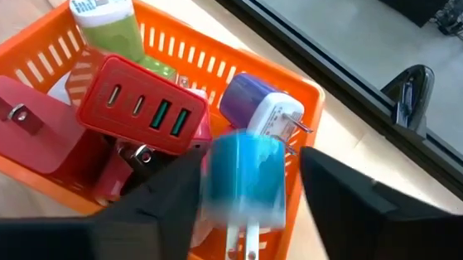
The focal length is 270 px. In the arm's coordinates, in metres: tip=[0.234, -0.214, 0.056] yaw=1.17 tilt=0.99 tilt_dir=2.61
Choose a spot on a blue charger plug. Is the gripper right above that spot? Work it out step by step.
Blue charger plug: pixel (245, 180)
Where the gripper would land: (257, 165)
Error right in the picture ~ -0.005 m
Error up in the picture ~ -0.006 m
Picture right, in the arm's axes = (cos(yaw), sin(yaw)) = (cos(1.17), sin(1.17)) = (0.390, 0.921)
Picture up, in the arm's axes = (-sin(yaw), cos(yaw)) = (-0.921, 0.390)
Move = error right * picture right + error up * picture up = -0.005 * (0.390, 0.921) + (-0.006) * (-0.921, 0.390) = (0.004, -0.007) m
Goal = tip + move = (0.234, -0.214) + (0.004, -0.007) = (0.238, -0.221) m
Length of the move = sqrt(0.004**2 + (-0.007)**2) = 0.008 m
Lined up (within 0.02 m)? 0.008 < 0.02, so yes
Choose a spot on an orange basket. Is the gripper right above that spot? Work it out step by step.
Orange basket: pixel (35, 48)
Where the gripper would land: (257, 165)
Error right in the picture ~ -0.111 m
Error up in the picture ~ 0.058 m
Picture right, in the arm's axes = (cos(yaw), sin(yaw)) = (cos(1.17), sin(1.17)) = (0.390, 0.921)
Picture up, in the arm's axes = (-sin(yaw), cos(yaw)) = (-0.921, 0.390)
Move = error right * picture right + error up * picture up = -0.111 * (0.390, 0.921) + 0.058 * (-0.921, 0.390) = (-0.097, -0.080) m
Goal = tip + move = (0.234, -0.214) + (-0.097, -0.080) = (0.137, -0.294) m
Length of the move = sqrt((-0.097)**2 + (-0.080)**2) = 0.126 m
Lined up (within 0.02 m)? 0.126 >= 0.02, so no
